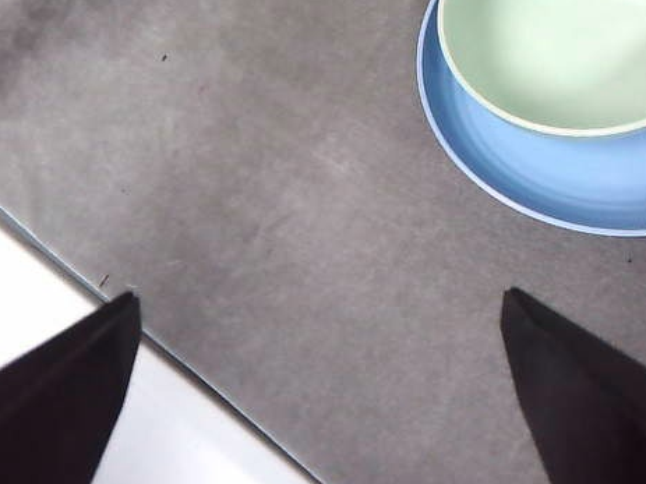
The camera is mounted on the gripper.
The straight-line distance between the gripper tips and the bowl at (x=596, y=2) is 12.0 inches.
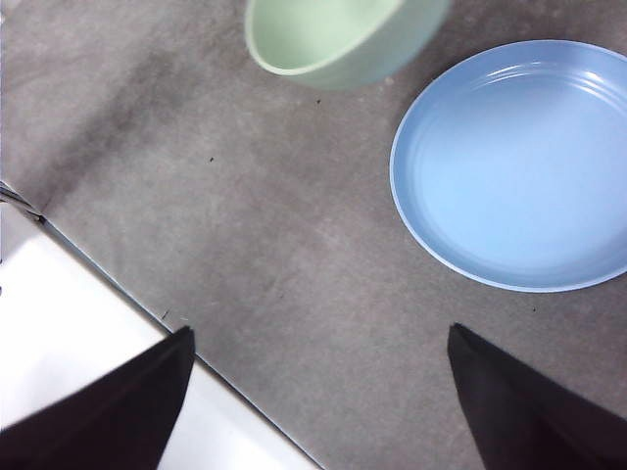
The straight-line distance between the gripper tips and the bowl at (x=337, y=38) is 11.6 inches.
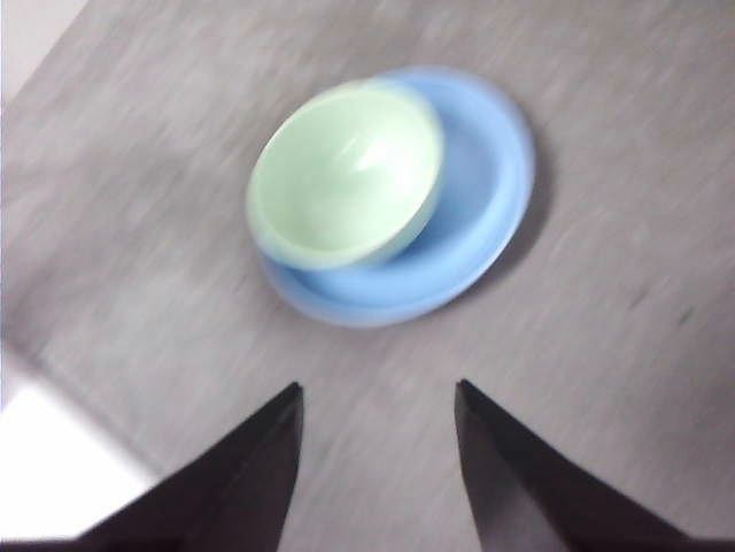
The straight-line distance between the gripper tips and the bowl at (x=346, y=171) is 11.8 inches.
